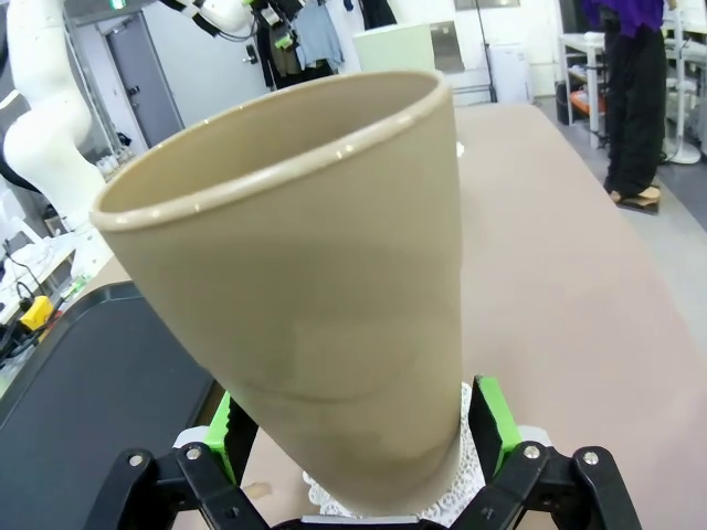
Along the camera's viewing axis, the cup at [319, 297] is 6.5cm out.
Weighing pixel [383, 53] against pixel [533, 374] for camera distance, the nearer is pixel [533, 374].
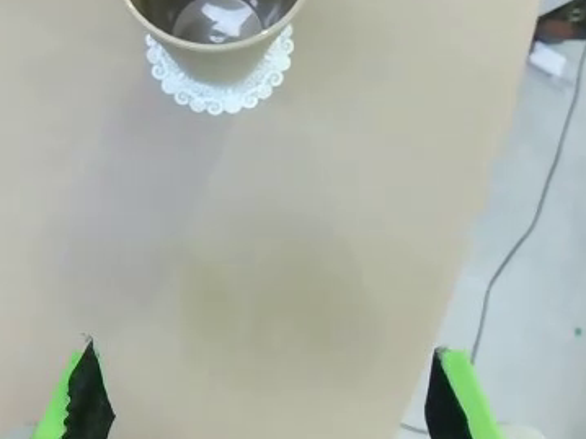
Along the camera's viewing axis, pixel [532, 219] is 131.3cm out.
